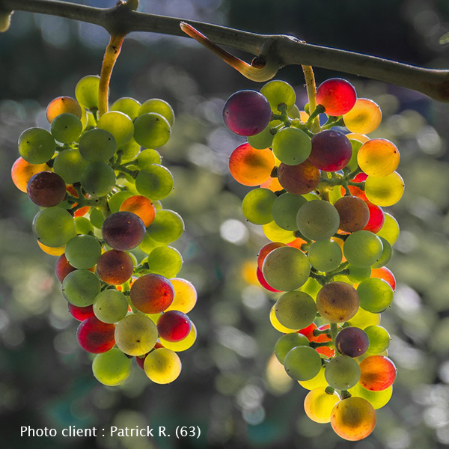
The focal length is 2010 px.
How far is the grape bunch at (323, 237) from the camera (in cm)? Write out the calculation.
Edge pixels: (277, 79), (366, 437)
Real size: about 11.8 cm
Size in the image = sqrt((366 - 277)^2 + (437 - 79)^2) = 369 px
Distance from the camera = focal length * real size / size in the image = 2010 * 11.8 / 369 = 64.3 cm
